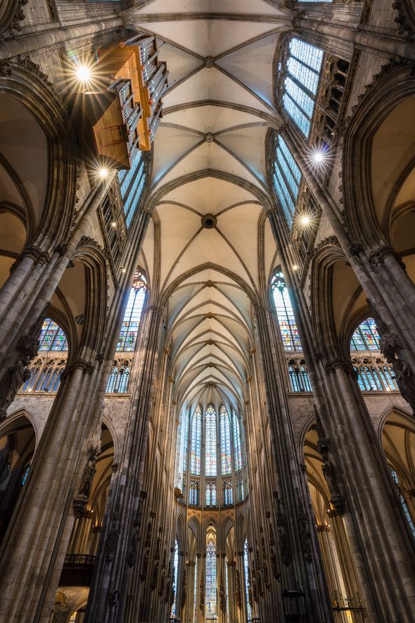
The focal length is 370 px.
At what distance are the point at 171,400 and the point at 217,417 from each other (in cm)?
1276

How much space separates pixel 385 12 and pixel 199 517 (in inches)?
1436

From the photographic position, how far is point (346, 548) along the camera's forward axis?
18.1 metres

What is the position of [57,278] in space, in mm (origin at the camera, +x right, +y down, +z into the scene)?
(-3273, -729, 8001)

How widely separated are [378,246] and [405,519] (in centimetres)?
571

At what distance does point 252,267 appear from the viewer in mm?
22770

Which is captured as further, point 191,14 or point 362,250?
point 191,14

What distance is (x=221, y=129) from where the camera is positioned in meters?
18.1

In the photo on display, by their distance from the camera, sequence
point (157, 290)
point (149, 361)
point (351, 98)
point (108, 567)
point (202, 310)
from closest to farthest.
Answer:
point (351, 98)
point (108, 567)
point (149, 361)
point (157, 290)
point (202, 310)

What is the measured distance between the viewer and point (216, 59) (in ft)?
50.4

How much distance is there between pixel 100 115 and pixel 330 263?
784 centimetres

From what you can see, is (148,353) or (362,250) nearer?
(362,250)

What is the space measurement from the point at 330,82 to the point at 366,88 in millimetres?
2472

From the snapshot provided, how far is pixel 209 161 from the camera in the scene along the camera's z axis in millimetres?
19949

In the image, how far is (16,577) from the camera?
22.7 ft

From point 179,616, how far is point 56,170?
102 ft

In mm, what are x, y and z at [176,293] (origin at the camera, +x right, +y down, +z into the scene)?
(-2172, -1296, 25457)

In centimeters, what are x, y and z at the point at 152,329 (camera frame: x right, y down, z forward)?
(-302, 99, 2045)

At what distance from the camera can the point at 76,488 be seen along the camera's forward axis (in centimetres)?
864

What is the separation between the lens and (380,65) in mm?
7664

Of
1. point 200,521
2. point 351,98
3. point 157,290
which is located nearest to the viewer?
point 351,98

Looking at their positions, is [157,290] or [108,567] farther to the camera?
[157,290]

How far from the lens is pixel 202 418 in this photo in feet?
129
